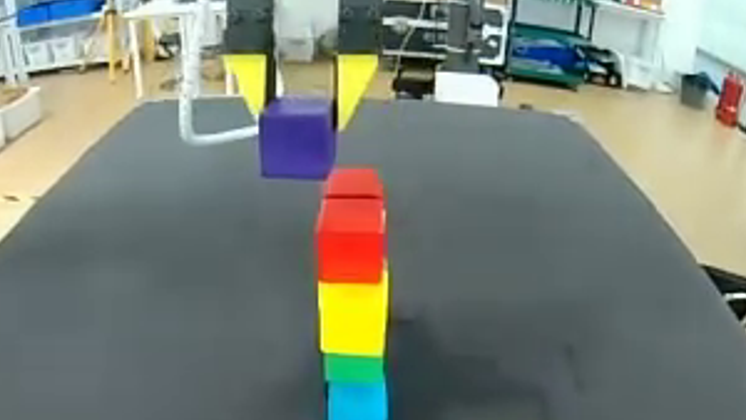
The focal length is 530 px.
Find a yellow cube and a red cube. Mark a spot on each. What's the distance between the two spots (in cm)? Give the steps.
Yellow cube: at (354, 311), depth ≈ 24.3 cm
Red cube: at (346, 219), depth ≈ 23.9 cm
Gap across the image ≈ 4.2 cm
Depth gap = 24.3 - 23.9 = 0.4 cm
Straight-line distance = √(gap across the image² + depth gap²) = √(4.2² + 0.4²) = 4.2 cm
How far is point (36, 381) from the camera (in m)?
0.301
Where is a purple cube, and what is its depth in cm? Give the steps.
Pixel: (297, 125)
Edge pixels: (297, 98), (297, 177)
Size in the image = 177 - 98 = 79 px
True size ≈ 3.6 cm
Distance = focal length × true size / size in the image = 530 × 3.6 / 79 = 24.2 cm
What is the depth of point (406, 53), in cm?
359.1
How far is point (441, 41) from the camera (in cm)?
349.3
